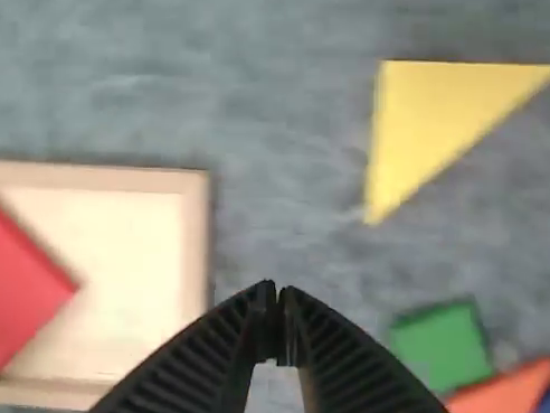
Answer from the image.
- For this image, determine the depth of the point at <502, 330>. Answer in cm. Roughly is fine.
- 23 cm
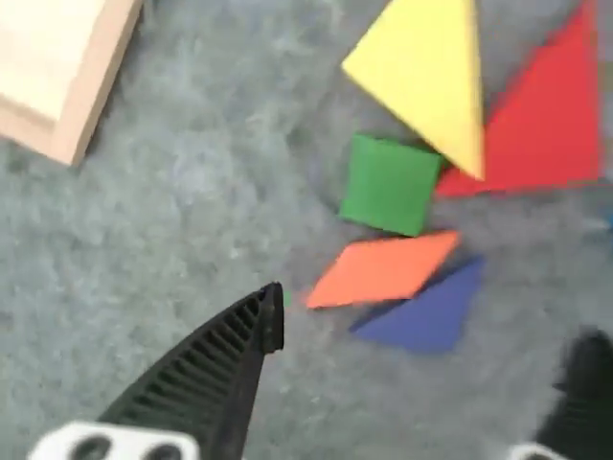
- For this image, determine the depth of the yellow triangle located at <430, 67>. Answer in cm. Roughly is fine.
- 17 cm
